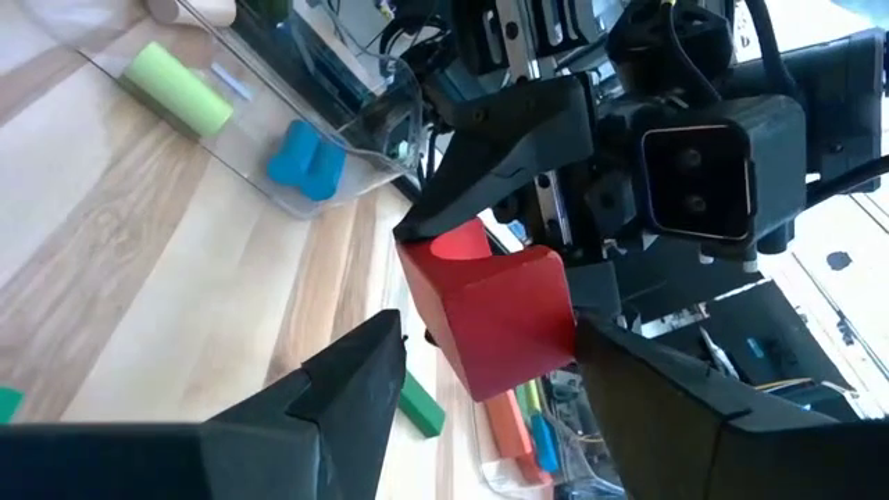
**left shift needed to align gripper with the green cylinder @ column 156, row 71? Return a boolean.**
True

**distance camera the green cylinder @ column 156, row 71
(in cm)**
~28.0 centimetres

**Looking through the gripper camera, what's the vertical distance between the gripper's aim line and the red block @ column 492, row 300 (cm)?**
Up: 0.9 centimetres

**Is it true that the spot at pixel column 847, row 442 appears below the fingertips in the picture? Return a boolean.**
True

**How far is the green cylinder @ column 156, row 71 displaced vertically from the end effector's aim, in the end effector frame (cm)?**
Up: 6.4 centimetres

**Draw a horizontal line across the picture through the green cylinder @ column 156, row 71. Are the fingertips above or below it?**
Below

